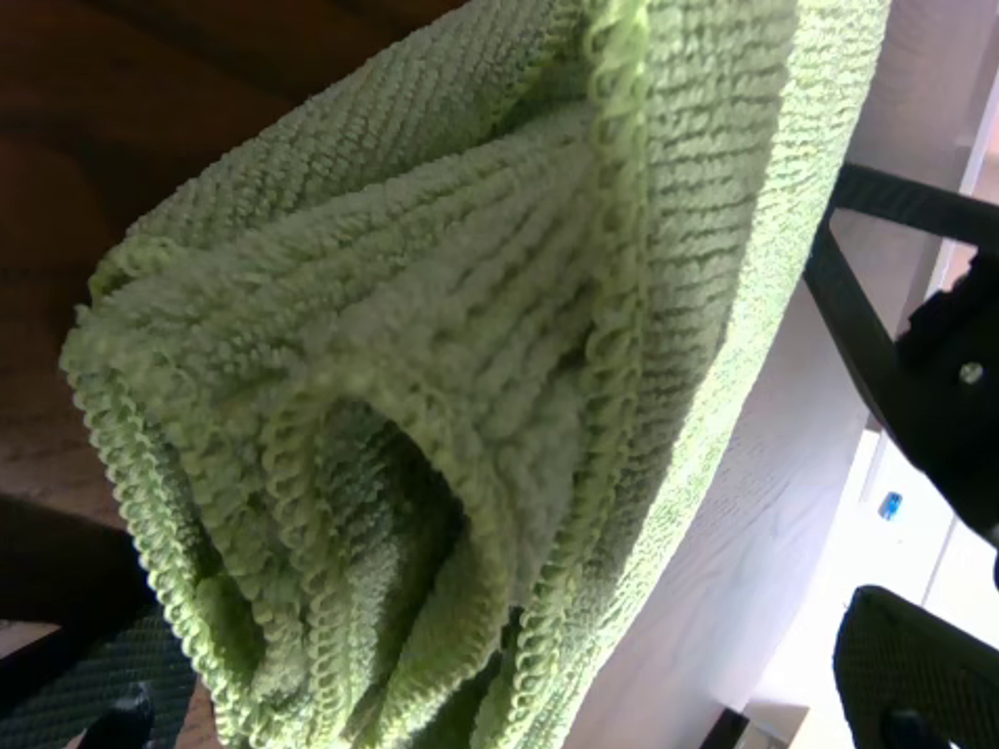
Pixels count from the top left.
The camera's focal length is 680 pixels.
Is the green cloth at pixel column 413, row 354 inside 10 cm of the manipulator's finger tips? Yep
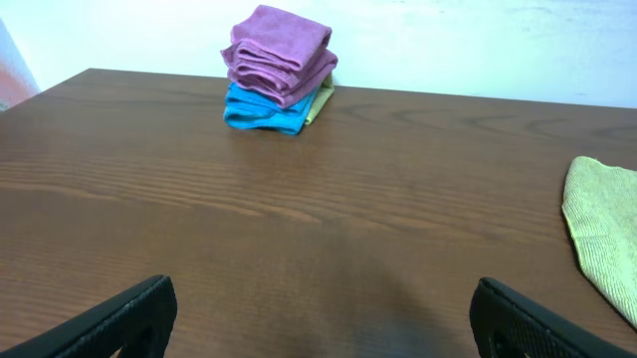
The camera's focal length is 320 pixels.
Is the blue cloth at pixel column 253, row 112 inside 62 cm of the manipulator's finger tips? Yep
